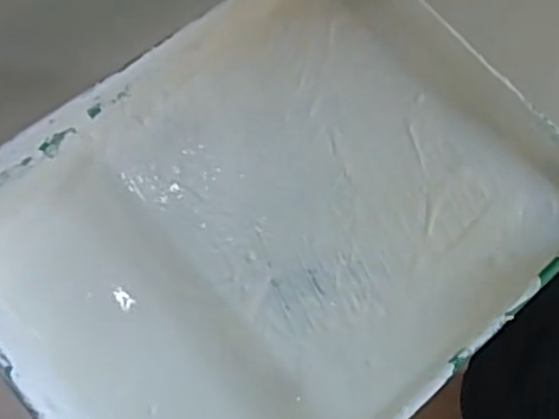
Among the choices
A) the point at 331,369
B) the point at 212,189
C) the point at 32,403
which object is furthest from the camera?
the point at 212,189

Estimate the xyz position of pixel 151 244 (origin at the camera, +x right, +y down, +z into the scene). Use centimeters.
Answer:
(-8.3, 2.3, 45.9)

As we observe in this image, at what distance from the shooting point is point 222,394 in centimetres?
43.1

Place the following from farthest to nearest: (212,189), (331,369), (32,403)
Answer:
(212,189) > (331,369) > (32,403)

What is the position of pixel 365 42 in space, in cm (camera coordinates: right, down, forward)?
(6.0, -11.7, 47.6)

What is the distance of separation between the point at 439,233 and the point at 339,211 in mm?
68

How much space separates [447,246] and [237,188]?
0.144 m

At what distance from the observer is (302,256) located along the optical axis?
0.443m

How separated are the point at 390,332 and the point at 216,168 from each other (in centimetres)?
15.8

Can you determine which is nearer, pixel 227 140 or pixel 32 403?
pixel 32 403

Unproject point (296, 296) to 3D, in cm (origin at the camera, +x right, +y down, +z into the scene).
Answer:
(1.1, 5.6, 43.7)

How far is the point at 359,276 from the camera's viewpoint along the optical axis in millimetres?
434

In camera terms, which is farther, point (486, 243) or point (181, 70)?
point (181, 70)

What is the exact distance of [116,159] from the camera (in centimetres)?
46.9

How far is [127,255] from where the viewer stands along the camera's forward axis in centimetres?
45.8

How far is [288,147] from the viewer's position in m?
0.465

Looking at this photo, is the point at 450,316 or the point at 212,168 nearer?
the point at 450,316

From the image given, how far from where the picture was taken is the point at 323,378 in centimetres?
41.9

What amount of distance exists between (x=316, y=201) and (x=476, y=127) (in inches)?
4.70

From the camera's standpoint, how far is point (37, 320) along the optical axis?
0.442m

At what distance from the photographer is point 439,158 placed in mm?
451

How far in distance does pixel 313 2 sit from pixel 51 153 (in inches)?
8.02

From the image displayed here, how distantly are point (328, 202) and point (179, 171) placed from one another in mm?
102
